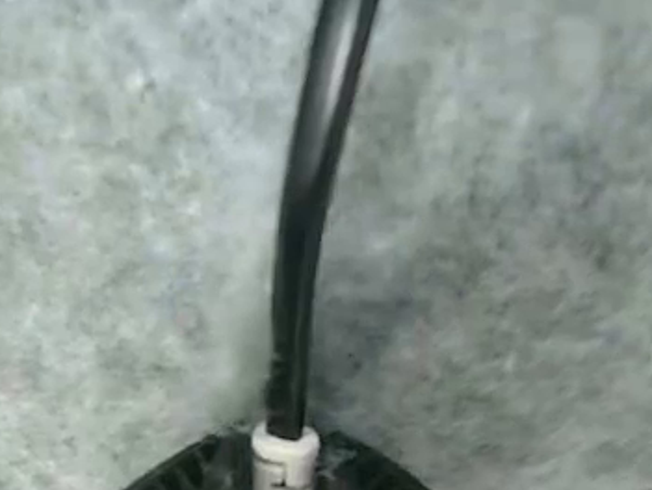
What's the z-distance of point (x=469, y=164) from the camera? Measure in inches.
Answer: Approximately 4.7 in.
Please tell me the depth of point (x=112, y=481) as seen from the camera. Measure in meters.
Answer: Approximately 0.134 m.
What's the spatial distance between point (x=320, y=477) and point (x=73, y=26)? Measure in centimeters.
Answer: Approximately 7.1 cm.
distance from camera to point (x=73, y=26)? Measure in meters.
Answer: Approximately 0.115 m.
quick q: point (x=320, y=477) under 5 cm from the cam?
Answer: No.
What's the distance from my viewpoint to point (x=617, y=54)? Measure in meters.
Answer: Approximately 0.114 m.
